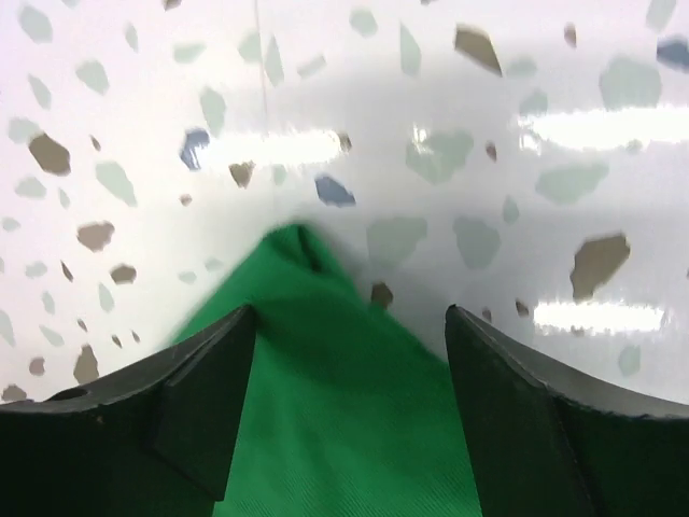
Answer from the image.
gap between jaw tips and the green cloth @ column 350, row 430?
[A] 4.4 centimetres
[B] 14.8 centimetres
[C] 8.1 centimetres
[A]
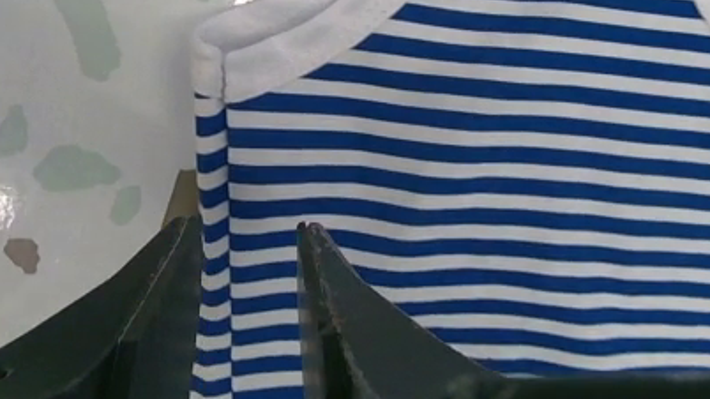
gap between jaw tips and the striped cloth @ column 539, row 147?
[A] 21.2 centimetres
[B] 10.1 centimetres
[B]
